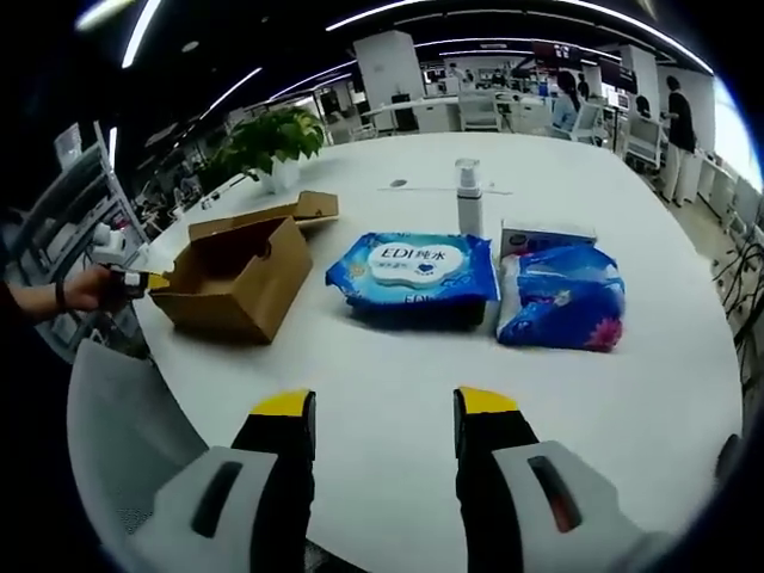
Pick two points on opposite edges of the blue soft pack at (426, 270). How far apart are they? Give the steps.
Real span ≈ 17.7 cm
Edges: (328, 270), (493, 270)
Span in the image = 493 - 328 = 165 px
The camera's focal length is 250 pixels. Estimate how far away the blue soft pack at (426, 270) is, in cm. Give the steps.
Distance = focal length × real span / span in the image = 250 × 17.7 / 165 = 26.8 cm
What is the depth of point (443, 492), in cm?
13.9
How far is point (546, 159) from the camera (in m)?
0.54
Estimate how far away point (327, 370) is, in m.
0.25
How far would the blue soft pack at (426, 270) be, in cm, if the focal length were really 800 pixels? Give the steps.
Distance = focal length × real span / span in the image = 800 × 17.7 / 165 = 85.8 cm
